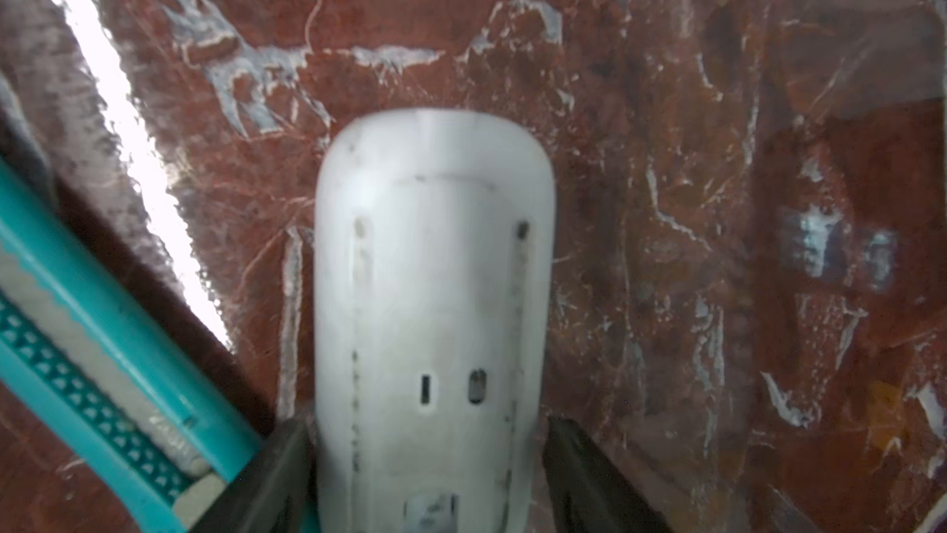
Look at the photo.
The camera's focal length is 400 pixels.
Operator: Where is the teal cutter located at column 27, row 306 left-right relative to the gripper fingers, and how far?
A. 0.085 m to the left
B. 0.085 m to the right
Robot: A
